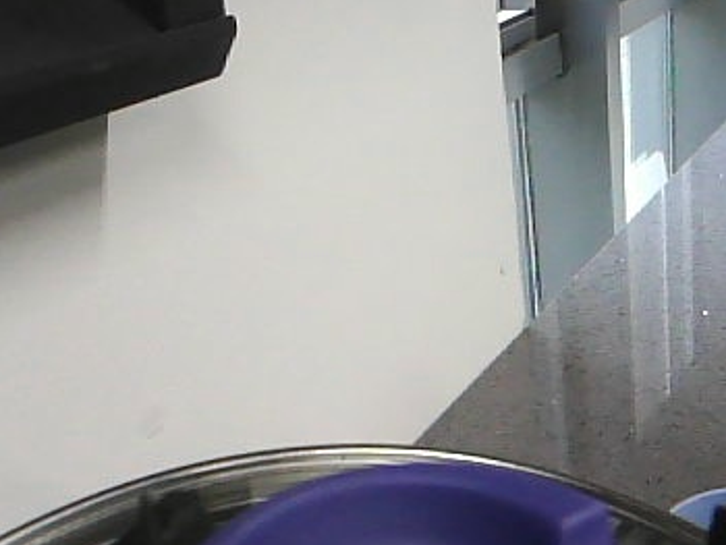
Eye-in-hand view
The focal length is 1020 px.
How far away does point 92,139 sit from the point where this was shot (mm)? -> 448 millimetres
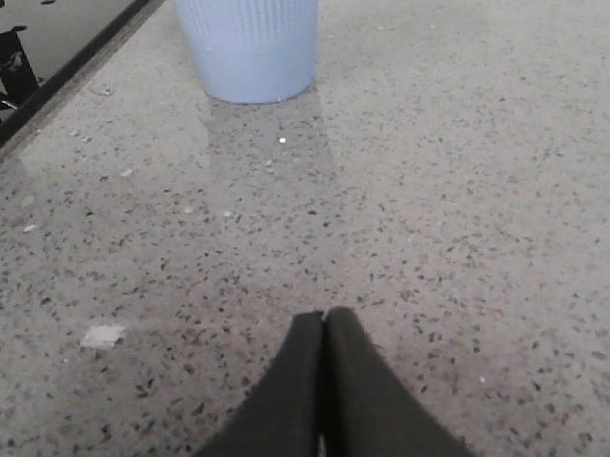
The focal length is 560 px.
How far away does the pale blue ribbed cup near 245,9 sit from the point where this was shot (mm)? -> 233 millimetres
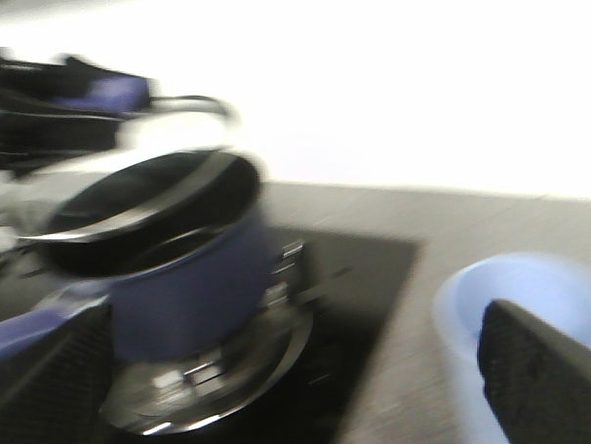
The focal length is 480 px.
How far away does the pot near 181,277 sit from the point where this was shot (mm)? -> 294 millimetres
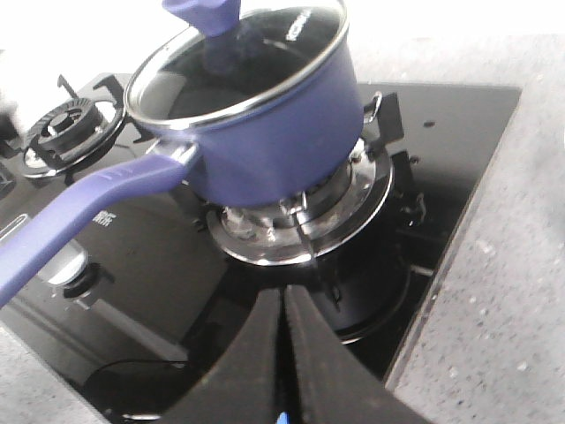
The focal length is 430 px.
How far away does point 235,344 sit from the point where this was shot (mm)? -> 85 millimetres
